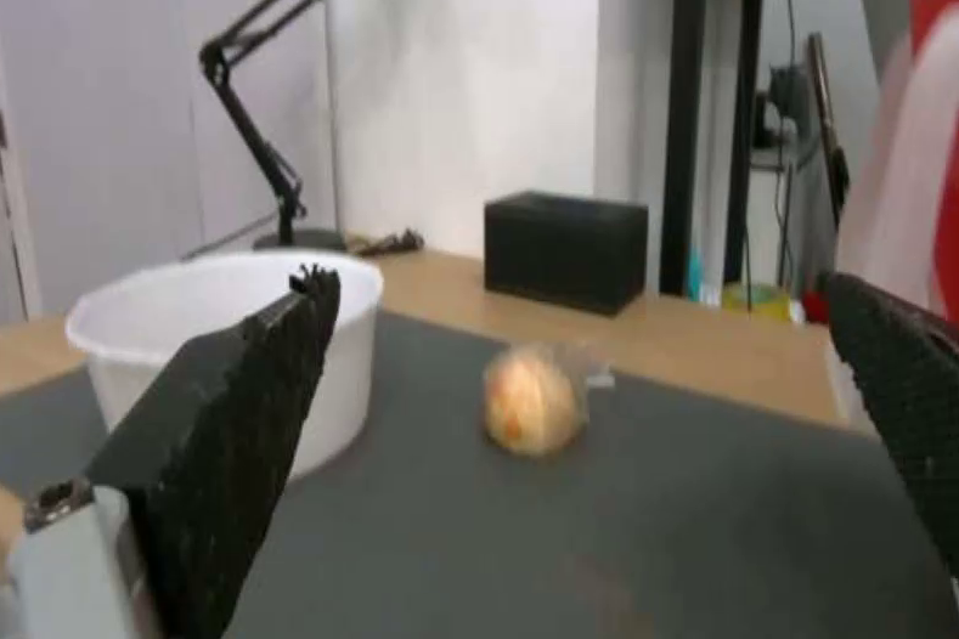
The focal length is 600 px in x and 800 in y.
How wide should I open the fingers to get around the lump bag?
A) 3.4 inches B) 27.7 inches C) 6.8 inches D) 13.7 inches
A) 3.4 inches

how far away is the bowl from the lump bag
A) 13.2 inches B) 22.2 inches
A) 13.2 inches

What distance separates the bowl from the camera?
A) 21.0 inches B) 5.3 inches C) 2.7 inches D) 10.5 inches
A) 21.0 inches

